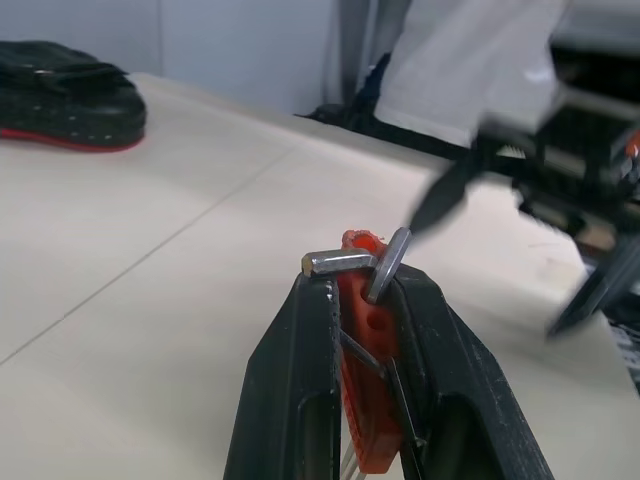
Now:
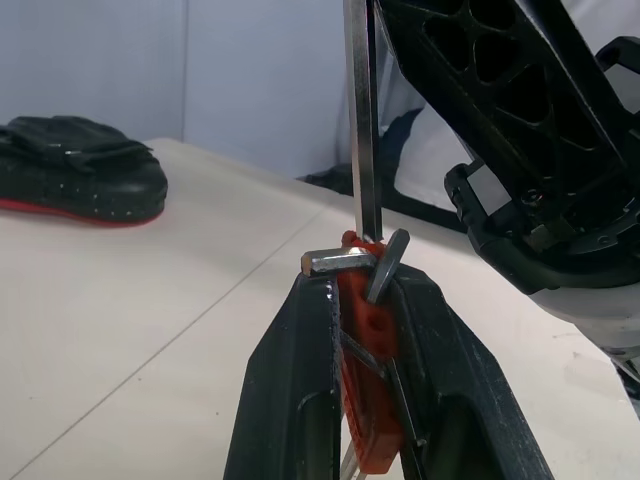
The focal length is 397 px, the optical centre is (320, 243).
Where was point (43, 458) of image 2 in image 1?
[37, 337]
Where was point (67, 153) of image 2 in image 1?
[38, 72]
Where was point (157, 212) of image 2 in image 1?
[136, 139]
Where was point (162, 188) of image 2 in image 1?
[140, 113]
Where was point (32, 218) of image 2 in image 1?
[9, 143]
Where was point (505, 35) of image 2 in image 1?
moved
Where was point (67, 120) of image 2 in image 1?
[36, 44]
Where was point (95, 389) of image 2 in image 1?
[82, 285]
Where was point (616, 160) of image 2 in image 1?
moved
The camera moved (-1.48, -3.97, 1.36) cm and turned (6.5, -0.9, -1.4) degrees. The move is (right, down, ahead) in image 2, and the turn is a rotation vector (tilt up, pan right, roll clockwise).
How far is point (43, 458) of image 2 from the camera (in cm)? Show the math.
Match in image 1: (37, 337)
Lens distortion: small
With the camera's turn undone = (37, 337) rotated by (-6.5, 0.9, 1.4) degrees = (34, 378)
Disparity in y = 378 - 458 = -80 px
Pixels from centre = 378 - 243 = 135 px
Depth = (focal length * move down - pixels from centre * move ahead) / disparity = (397 * (-3.97) - 135 * 1.36) / (-80) = (-1576.09 - 183.6) / (-80) = -1759.69 / (-80) = 22.0 cm
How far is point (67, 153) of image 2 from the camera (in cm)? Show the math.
Match in image 1: (38, 72)
Lens distortion: small
With the camera's turn undone = (38, 72) rotated by (-6.5, 0.9, 1.4) degrees = (62, 118)
Disparity in y = 118 - 153 = -35 px
Pixels from centre = 118 - 243 = -125 px
Depth = (focal length * move down - pixels from centre * move ahead) / disparity = (397 * (-3.97) - (-125) * 1.36) / (-35) = (-1576.09 - (-170)) / (-35) = -1406.09 / (-35) = 40.2 cm
